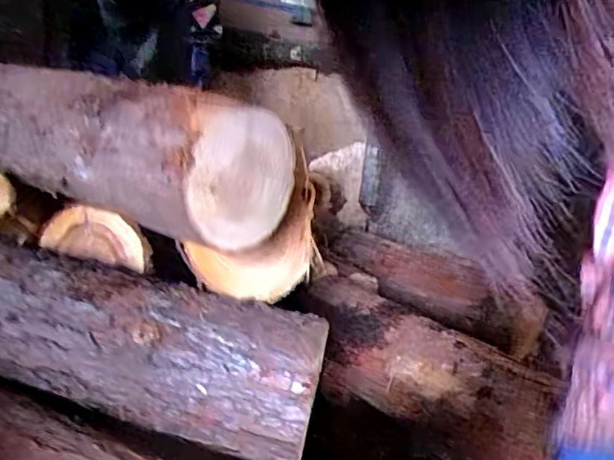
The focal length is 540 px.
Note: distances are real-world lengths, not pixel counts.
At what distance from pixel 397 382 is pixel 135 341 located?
41.5cm

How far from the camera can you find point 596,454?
0.262 meters

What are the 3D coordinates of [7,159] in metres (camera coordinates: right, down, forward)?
(-0.347, -0.081, 0.619)

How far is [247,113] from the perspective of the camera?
0.438 metres

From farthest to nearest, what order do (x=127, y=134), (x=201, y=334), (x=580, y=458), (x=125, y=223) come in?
(x=125, y=223) > (x=201, y=334) > (x=127, y=134) > (x=580, y=458)

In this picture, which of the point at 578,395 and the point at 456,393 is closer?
the point at 578,395

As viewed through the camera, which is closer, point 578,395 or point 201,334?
point 578,395

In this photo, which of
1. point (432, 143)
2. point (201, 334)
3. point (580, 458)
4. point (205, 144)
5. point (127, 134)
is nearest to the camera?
point (580, 458)

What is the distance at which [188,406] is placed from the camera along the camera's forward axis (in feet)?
1.722

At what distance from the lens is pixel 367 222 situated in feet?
5.114

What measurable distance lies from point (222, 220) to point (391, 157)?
1077 mm

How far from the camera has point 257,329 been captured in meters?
0.542

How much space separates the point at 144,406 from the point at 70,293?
13.5 centimetres

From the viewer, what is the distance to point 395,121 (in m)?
1.419

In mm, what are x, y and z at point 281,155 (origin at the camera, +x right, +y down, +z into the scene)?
(-24, -68, 490)

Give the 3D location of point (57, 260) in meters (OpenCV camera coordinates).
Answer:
(-0.275, 0.034, 0.591)

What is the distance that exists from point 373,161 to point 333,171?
158mm

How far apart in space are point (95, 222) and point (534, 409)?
597 millimetres

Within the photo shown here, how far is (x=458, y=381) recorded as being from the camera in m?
0.728

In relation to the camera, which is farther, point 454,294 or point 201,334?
point 454,294

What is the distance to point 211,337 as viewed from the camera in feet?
1.720

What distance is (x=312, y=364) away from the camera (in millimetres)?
521

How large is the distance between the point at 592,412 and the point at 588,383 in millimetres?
15
